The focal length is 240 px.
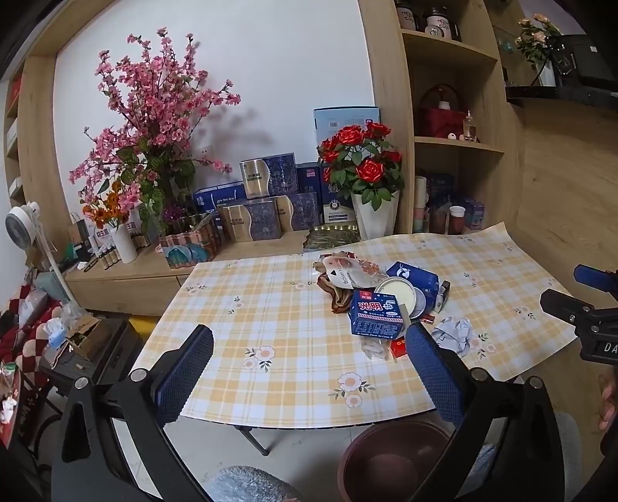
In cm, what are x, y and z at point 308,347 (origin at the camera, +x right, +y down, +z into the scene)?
(0.1, 17.7, 44.1)

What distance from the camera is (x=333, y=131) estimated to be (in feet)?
2.869

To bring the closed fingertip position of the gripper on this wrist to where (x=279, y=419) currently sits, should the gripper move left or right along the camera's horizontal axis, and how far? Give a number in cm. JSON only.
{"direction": "left", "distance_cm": 4.3}

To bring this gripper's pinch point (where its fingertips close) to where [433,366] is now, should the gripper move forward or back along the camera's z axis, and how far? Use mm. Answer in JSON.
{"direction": "back", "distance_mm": 51}

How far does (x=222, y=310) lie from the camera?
563 millimetres

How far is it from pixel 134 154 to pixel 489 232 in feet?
5.049

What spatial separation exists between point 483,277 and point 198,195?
3.834 feet

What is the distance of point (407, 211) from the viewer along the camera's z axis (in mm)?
748

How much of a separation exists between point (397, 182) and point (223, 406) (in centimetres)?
79.1

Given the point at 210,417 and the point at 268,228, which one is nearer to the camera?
the point at 210,417

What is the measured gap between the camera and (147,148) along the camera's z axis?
0.776 m

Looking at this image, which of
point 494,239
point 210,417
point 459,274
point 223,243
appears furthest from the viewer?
point 223,243

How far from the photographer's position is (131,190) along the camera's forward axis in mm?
645

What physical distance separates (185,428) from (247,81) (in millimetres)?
1496

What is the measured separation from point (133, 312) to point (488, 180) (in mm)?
1794

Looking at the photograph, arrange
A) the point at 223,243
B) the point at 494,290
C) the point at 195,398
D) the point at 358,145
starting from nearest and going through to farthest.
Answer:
1. the point at 195,398
2. the point at 494,290
3. the point at 358,145
4. the point at 223,243

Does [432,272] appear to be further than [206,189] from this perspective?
No

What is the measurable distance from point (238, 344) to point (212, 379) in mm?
99

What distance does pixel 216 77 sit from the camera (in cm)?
81.0

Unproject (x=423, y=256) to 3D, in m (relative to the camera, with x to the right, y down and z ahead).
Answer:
(0.357, 0.001, 0.675)

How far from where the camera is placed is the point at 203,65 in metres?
0.770

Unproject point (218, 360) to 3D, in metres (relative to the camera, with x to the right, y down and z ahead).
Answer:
(-0.181, 0.209, 0.425)

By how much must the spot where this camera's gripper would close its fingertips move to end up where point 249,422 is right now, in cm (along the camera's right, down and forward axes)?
(-9.2, 23.0, 17.4)

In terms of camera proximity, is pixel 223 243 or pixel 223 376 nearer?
pixel 223 376

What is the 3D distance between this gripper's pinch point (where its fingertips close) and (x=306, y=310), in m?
0.418

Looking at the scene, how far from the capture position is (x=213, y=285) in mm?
665

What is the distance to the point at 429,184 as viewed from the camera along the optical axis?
90.1cm
